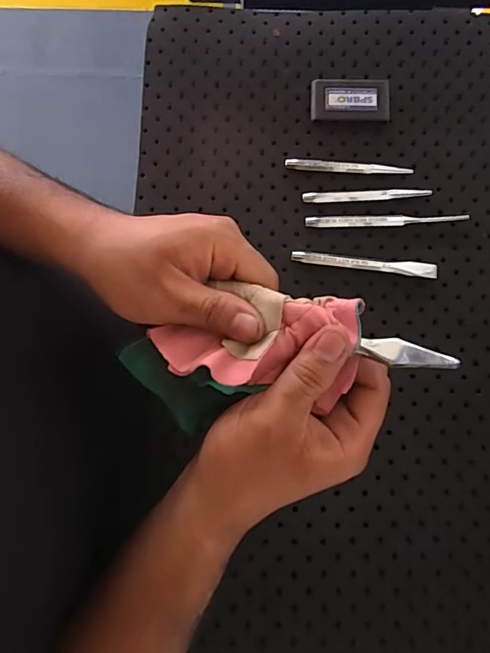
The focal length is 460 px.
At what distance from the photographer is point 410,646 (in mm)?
383

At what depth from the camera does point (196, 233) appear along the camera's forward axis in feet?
0.861

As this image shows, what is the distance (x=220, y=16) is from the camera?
414 millimetres

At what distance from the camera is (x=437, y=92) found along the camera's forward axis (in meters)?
0.404

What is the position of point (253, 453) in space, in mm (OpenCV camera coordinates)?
(6, 60, 243)

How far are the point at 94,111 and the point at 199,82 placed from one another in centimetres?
137.1

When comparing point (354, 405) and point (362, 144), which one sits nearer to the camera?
point (354, 405)

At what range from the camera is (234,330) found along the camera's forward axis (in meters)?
0.258

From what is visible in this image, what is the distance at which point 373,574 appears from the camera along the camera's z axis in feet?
1.263

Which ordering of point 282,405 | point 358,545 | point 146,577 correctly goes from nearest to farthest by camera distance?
point 282,405 → point 146,577 → point 358,545

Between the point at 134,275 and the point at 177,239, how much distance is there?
0.102ft

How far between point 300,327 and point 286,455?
6.3cm

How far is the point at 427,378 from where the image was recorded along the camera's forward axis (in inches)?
15.35

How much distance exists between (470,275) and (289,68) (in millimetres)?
264

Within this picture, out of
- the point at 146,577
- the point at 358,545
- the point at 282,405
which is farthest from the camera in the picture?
the point at 358,545

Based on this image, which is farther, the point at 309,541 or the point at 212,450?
the point at 309,541

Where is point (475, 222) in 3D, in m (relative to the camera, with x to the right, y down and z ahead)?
(0.214, -0.097, 0.400)

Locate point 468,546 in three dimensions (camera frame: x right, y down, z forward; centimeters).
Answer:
(17.8, 16.8, 38.4)

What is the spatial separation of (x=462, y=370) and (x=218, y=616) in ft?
0.877

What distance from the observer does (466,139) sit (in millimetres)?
403

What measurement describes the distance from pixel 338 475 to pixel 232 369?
7.7cm

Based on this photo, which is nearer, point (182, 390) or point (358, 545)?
point (182, 390)

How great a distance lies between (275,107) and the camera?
41.7 cm
